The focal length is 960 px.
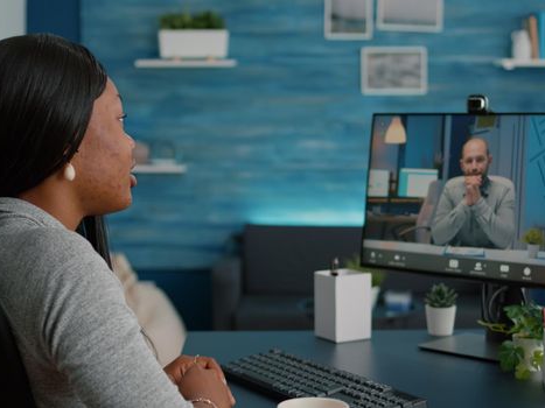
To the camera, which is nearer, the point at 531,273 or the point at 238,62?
the point at 531,273

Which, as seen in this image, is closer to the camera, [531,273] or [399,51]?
[531,273]

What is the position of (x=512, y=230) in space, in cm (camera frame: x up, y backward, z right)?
(-5, -196, 50)

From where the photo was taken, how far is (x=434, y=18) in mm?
5254

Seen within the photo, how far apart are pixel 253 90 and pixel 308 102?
31 cm

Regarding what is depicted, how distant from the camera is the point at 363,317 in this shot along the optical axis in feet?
6.91

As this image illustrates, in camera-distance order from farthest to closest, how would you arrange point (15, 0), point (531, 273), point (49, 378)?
point (15, 0)
point (531, 273)
point (49, 378)

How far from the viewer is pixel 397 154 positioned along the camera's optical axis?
7.07ft

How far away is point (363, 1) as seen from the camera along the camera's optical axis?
5.25 meters

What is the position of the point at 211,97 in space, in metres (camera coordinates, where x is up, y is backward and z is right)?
(0.60, -5.35, -0.34)

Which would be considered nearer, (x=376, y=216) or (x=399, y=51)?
(x=376, y=216)

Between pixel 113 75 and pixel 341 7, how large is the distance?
132 centimetres

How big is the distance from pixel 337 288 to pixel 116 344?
984 mm

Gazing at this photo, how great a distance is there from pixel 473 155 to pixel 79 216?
0.94m

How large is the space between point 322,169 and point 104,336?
428cm

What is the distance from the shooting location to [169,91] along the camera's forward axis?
5.35 meters

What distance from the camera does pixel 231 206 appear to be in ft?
17.7

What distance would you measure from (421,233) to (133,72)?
3507 mm

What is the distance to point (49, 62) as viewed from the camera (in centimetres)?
127

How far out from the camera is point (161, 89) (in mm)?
5348

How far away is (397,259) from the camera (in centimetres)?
216

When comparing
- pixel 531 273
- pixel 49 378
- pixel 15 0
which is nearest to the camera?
pixel 49 378

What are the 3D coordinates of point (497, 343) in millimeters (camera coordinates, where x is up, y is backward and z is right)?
(-298, -2032, 482)
